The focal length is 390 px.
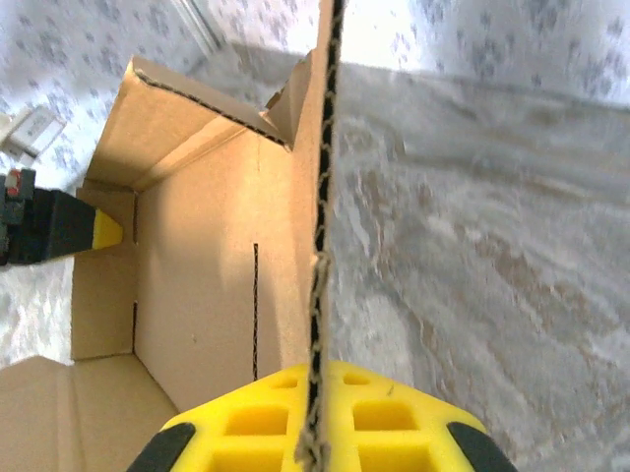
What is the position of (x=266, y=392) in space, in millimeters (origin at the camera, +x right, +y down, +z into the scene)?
(-10, 31, 75)

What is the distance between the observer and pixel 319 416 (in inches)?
2.57

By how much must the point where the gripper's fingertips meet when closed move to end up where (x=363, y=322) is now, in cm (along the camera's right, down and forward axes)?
(4.3, 4.4, 26.2)

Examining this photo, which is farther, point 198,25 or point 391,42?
point 198,25

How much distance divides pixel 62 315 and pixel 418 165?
48.9 centimetres

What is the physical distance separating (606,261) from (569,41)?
8.42 inches

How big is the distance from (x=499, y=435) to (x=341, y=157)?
33.0cm

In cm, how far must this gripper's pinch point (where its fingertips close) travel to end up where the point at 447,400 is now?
24.6

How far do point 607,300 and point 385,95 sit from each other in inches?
13.67

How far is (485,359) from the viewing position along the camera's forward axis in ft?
0.997

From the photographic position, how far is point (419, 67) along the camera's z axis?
0.503m

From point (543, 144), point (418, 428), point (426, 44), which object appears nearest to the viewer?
point (418, 428)

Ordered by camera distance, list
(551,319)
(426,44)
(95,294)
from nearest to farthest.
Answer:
(551,319) < (95,294) < (426,44)

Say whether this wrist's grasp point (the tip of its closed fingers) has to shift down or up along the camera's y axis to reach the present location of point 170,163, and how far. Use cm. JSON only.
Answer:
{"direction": "up", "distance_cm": 8.2}

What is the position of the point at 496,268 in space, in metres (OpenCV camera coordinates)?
(0.160, 0.029, 0.339)

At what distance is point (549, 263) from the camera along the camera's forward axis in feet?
1.069

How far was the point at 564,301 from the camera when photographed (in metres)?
0.306

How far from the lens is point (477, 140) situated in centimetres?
42.1

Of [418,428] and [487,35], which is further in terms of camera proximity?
[487,35]

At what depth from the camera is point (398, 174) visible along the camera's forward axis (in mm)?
433

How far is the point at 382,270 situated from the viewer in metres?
0.376

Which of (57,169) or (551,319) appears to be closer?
(551,319)

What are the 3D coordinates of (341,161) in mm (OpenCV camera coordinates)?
(30, -92, 473)

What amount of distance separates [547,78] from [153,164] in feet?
1.328

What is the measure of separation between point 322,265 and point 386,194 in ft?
1.219

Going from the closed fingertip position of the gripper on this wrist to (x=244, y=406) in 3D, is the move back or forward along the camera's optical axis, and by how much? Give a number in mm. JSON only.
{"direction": "back", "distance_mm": 22}

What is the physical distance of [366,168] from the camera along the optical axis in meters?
0.453
